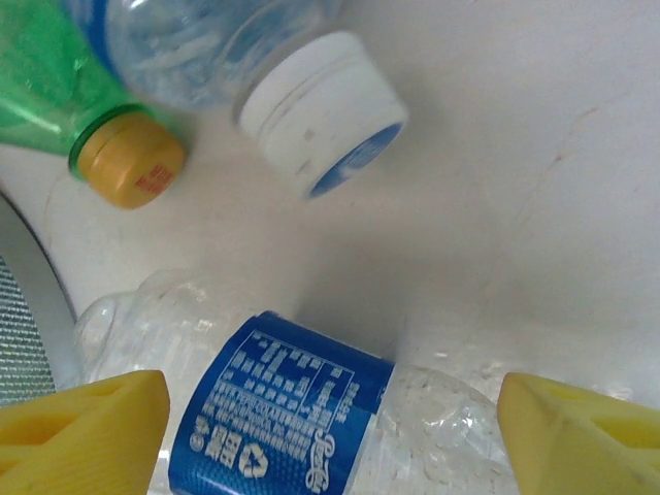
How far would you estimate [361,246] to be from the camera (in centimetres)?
12.6

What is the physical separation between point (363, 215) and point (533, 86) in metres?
0.06

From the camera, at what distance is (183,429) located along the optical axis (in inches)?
3.73

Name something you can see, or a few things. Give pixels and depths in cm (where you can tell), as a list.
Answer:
- white cap (320, 108): 7.8 cm
- yellow-capped bottle (62, 72): 11.8 cm
- clear bottle (299, 411)

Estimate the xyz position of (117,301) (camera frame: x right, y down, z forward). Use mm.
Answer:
(-92, 24, 175)

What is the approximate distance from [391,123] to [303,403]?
2.58 inches

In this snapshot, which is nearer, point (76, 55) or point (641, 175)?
point (641, 175)

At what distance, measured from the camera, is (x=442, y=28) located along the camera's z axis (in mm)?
102

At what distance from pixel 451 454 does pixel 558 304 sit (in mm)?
56

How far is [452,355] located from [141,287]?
12.9 centimetres

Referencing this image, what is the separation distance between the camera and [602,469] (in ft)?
0.20

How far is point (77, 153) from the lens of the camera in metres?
0.12

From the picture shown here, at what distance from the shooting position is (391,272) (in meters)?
0.12

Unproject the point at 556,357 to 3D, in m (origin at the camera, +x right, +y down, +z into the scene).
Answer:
(0.062, 0.030, 0.110)

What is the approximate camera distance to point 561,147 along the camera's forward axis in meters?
0.10

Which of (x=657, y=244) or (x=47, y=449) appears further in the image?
(x=657, y=244)

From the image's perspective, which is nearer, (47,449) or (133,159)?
(47,449)

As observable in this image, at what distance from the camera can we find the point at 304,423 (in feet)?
0.30
